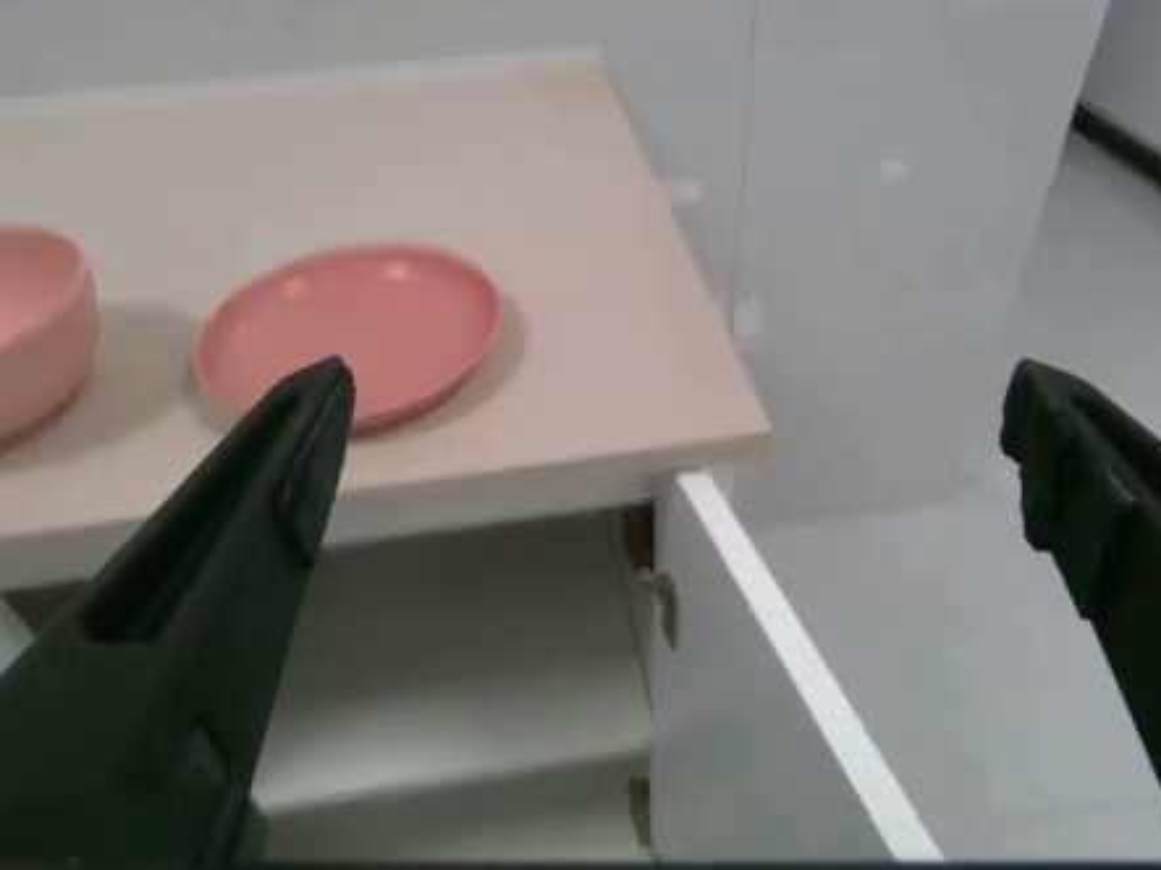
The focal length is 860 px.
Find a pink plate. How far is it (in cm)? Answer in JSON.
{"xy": [394, 305], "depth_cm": 51.3}
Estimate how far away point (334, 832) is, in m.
0.866
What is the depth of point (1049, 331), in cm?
160.4
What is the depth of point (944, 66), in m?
0.938
